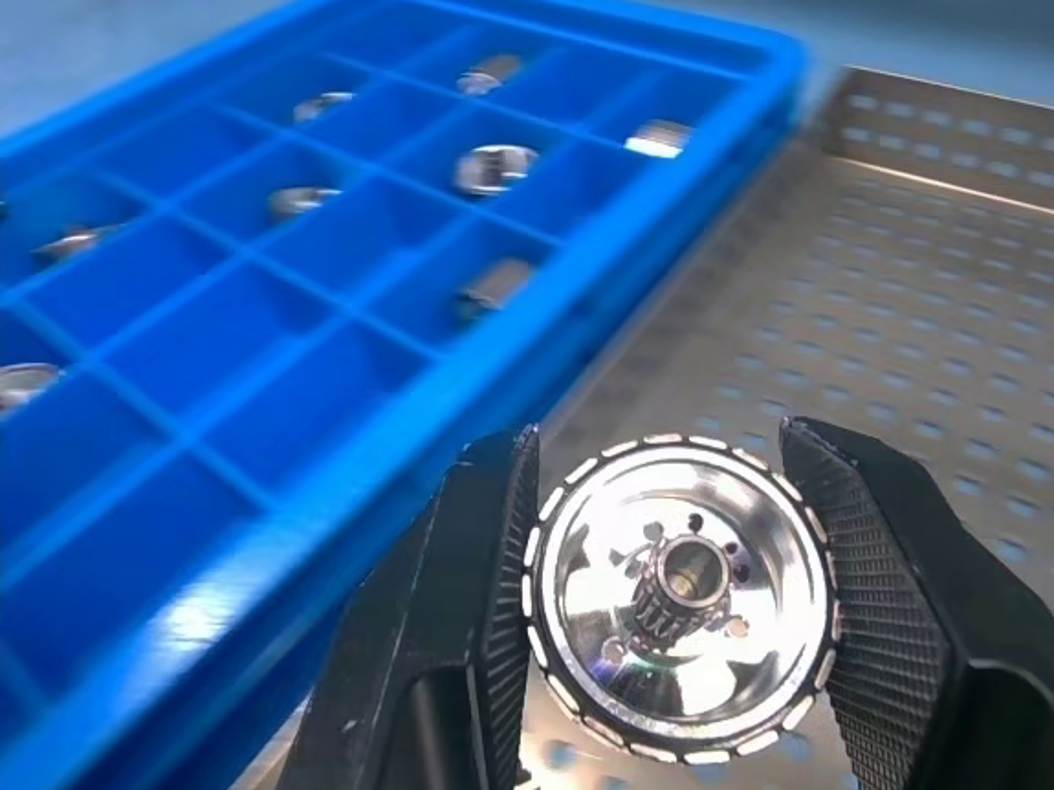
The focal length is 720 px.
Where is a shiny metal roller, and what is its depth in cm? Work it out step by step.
Pixel: (622, 545)
Edge pixels: (681, 437), (681, 763)
Size in pixels = 763 - 437 = 326 px
True size ≈ 3.7 cm
Depth = focal length · true size / size in pixels = 720 · 3.7 / 326 = 8.2 cm
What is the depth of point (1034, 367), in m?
0.245
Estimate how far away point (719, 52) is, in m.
0.293
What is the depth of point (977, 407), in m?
0.236
